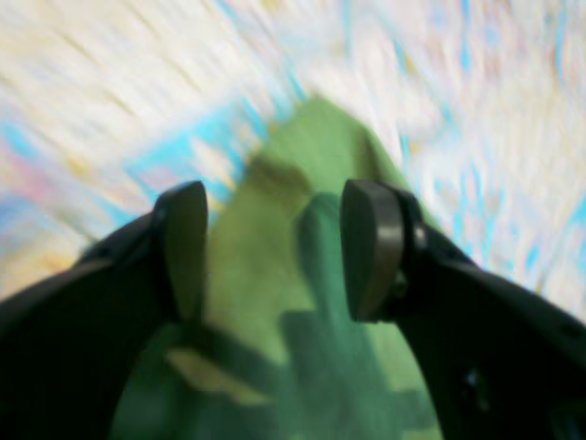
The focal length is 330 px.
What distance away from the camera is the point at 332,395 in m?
0.127

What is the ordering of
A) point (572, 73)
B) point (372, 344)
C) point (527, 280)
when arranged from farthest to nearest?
point (572, 73) > point (527, 280) > point (372, 344)

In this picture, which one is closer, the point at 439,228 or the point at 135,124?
the point at 135,124

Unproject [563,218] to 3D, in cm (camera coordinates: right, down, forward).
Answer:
(14.8, -0.1, 18.4)

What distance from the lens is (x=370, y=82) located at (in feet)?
0.523

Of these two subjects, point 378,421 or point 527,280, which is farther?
point 527,280

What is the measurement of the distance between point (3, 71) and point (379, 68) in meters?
0.152

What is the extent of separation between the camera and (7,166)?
105mm

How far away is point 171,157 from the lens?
12.3 centimetres

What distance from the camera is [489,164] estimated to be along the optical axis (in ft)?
0.570

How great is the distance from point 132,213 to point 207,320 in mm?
46

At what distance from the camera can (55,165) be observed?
11.0cm

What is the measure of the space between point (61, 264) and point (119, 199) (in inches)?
1.08

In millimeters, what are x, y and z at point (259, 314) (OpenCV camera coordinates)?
(-13, 36, 125)

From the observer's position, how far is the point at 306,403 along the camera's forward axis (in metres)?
0.124

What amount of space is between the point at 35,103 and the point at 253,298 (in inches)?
4.04

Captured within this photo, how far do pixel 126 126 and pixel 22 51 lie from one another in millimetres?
43

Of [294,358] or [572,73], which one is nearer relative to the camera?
[294,358]

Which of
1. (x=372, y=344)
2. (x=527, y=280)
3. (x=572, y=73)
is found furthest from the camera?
(x=572, y=73)

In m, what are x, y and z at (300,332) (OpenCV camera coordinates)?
(0.003, 0.044, 0.128)

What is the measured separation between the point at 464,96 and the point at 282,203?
0.119 meters

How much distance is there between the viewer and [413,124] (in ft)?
0.534

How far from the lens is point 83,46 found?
12.1cm
